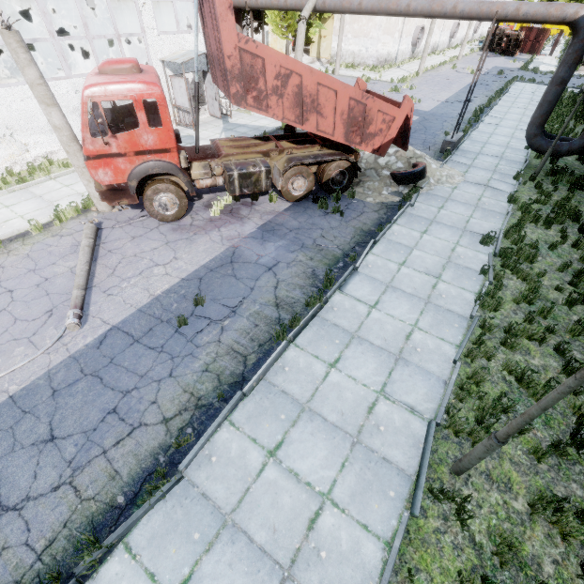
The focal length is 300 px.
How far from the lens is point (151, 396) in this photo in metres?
5.44

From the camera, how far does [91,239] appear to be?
8394 millimetres

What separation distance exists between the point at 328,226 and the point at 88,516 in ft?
28.4

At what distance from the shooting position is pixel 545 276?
8244mm

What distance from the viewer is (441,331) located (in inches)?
265

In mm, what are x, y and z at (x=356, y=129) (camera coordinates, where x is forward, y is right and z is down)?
(9610, 2043, -5183)

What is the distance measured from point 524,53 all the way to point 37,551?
72560 millimetres

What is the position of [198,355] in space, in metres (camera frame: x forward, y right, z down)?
(6.11, -1.91, 1.29)

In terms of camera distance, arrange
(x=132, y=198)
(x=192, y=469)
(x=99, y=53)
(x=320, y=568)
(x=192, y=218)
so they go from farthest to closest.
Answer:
(x=99, y=53), (x=192, y=218), (x=132, y=198), (x=192, y=469), (x=320, y=568)

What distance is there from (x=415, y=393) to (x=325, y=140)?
925 cm

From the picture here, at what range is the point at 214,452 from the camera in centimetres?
481

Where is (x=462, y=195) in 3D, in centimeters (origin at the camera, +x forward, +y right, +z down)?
(1163, 655, -370)

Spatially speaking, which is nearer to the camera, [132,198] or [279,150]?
[132,198]

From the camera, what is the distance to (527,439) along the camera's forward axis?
5097 mm

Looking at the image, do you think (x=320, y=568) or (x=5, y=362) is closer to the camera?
(x=320, y=568)

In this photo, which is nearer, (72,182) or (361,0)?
(72,182)

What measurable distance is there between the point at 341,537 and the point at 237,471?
67.3 inches

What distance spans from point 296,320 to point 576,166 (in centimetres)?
1651

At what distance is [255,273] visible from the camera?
799cm

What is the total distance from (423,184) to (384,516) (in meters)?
11.4

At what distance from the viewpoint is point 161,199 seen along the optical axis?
9.02 meters

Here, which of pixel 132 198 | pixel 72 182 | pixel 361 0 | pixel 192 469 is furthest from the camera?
pixel 361 0

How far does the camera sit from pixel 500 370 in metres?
5.98
